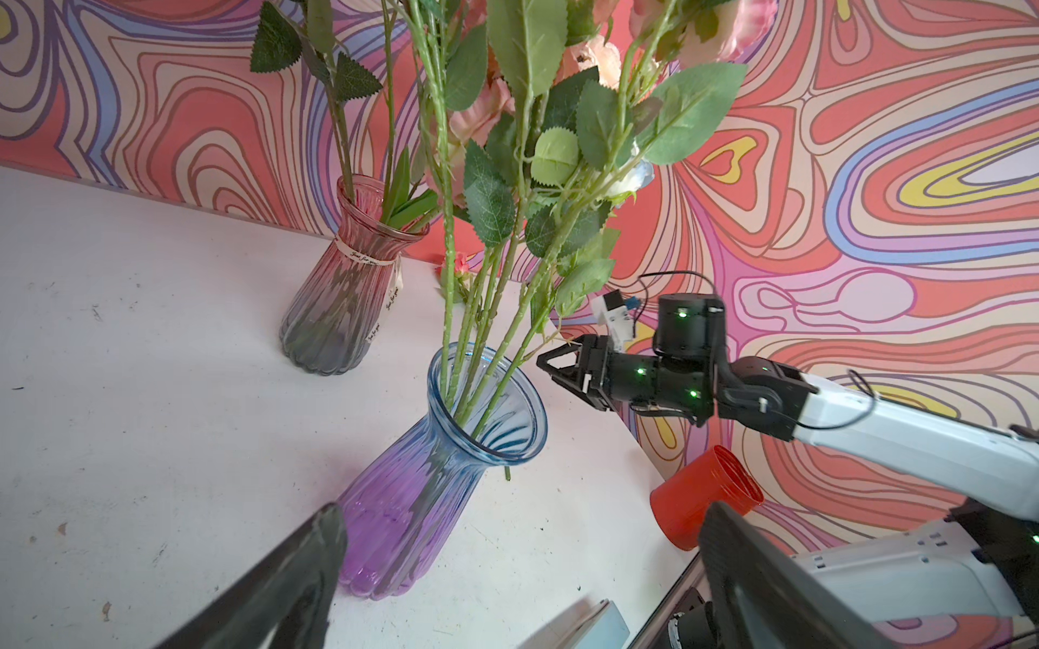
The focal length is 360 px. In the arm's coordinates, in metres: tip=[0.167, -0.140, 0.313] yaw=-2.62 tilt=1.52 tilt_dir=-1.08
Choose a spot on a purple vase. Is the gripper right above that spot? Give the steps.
Purple vase: at (402, 503)
Spot straight below the gripper: below the picture
Offset right in the picture ≈ 0.023 m
Offset up in the picture ≈ 0.122 m
Picture right, in the arm's axes = (cos(yaw), sin(yaw)) = (cos(-2.62), sin(-2.62)) = (-0.867, -0.498)
Picture up, in the arm's axes = (-sin(yaw), cos(yaw)) = (0.498, -0.867)
Move = offset right × picture right + offset up × picture up = 0.023 × (-0.867, -0.498) + 0.122 × (0.498, -0.867) = (0.041, -0.117) m
Goal = tip + move = (0.167, -0.140) + (0.041, -0.117) = (0.208, -0.257) m
Distance to move = √(0.041² + (-0.117)²) = 0.124 m
Lined up (within 0.02 m)? 0.124 ≥ 0.02, so no
